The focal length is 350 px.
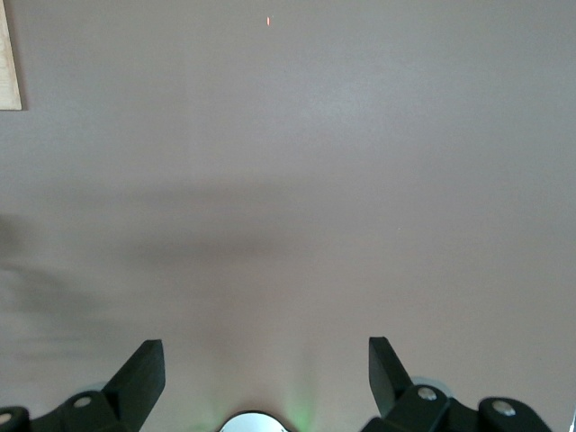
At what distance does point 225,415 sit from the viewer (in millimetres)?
724

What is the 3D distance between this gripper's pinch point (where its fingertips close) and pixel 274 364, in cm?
58.2

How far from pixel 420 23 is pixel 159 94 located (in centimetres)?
44.2

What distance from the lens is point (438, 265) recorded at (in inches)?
25.54

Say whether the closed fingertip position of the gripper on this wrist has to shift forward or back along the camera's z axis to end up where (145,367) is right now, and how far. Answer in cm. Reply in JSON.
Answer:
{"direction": "back", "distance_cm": 3.3}

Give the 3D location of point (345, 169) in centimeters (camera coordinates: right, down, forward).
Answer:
(9.6, -8.3, 60.9)

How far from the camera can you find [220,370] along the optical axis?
27.57 inches

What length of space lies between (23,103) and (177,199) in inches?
11.79

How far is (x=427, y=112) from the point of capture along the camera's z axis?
58.7cm

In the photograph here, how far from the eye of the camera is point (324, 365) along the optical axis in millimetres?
697

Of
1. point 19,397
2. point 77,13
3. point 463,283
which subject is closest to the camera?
point 77,13

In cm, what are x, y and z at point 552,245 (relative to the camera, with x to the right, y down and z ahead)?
(48.5, 5.2, 63.9)

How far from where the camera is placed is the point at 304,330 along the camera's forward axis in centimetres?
68.0

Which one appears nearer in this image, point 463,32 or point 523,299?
point 463,32

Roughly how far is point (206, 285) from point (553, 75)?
70.3 cm

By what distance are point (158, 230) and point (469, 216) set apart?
0.565m

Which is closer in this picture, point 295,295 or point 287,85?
point 287,85

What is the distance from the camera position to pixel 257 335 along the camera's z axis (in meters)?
0.682

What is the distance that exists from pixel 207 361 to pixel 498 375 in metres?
0.590

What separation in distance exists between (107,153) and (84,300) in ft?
0.948

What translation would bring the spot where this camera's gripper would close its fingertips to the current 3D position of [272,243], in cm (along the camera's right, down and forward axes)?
(-2.2, -1.2, 47.6)

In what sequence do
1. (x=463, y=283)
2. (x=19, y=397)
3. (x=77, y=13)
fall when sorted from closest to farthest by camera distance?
(x=77, y=13) < (x=463, y=283) < (x=19, y=397)

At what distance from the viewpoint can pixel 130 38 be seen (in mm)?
562

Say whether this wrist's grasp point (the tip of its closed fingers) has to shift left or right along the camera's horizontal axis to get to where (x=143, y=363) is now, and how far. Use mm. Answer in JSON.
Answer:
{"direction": "left", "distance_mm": 44}

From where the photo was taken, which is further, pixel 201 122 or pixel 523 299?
pixel 523 299

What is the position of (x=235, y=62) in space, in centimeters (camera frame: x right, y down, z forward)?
(-9.0, -25.5, 57.0)

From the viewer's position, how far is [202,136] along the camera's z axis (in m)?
0.597
